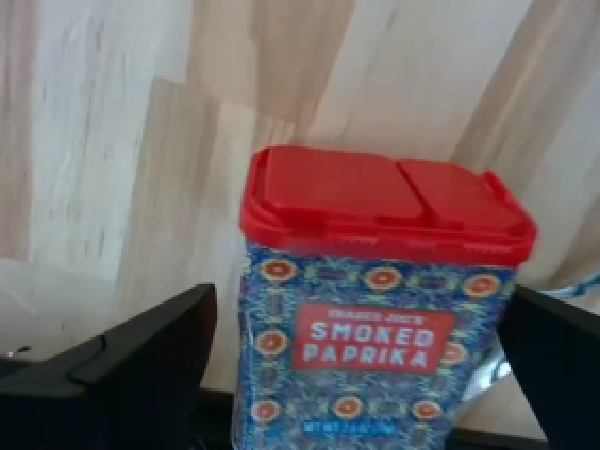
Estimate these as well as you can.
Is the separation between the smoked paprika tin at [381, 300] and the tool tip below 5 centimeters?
yes
